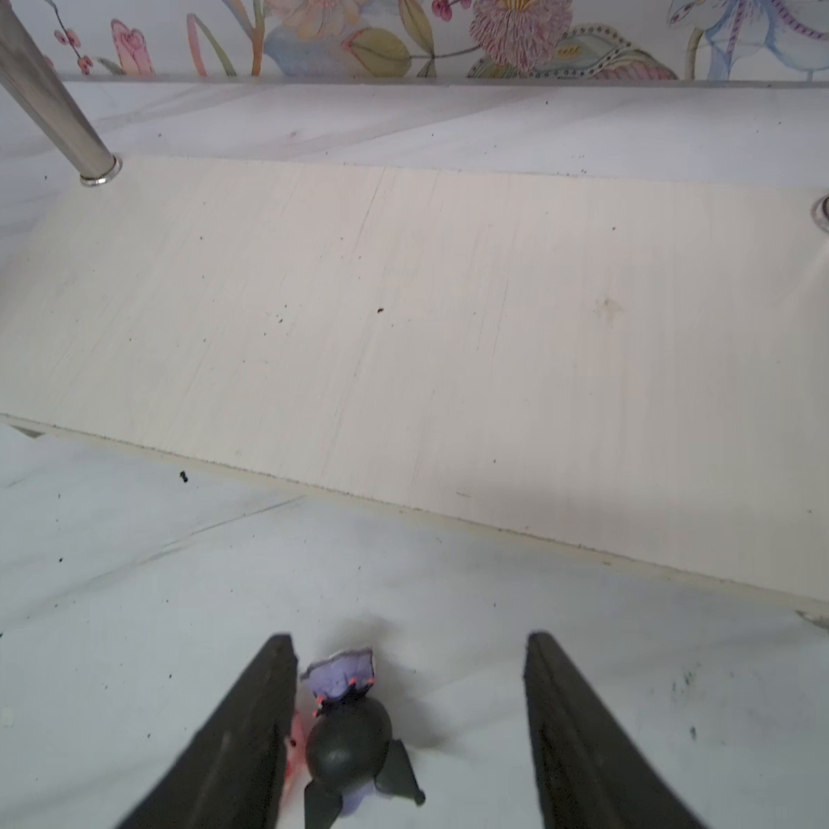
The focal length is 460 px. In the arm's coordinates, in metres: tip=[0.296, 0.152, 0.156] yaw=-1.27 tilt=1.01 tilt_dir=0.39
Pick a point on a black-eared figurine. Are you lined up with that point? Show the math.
Black-eared figurine: pixel (347, 740)
Where the gripper would land if it went straight down: (443, 674)
Gap right in the image ≈ -0.037 m
Gap up in the image ≈ -0.022 m
Image right, in the arm's axes = (cos(yaw), sin(yaw)) = (cos(-1.27), sin(-1.27)) = (0.296, -0.955)
Image up, in the arm's axes = (-sin(yaw), cos(yaw)) = (0.955, 0.296)
Move = gap right × image right + gap up × image up = -0.037 × (0.296, -0.955) + (-0.022) × (0.955, 0.296) = (-0.032, 0.029) m
Target = tip + move = (0.296, 0.152) + (-0.032, 0.029) = (0.264, 0.181) m
Length of the move = √((-0.032)² + 0.029²) = 0.043 m
Lined up (within 0.02 m)? 0.043 ≥ 0.02, so no
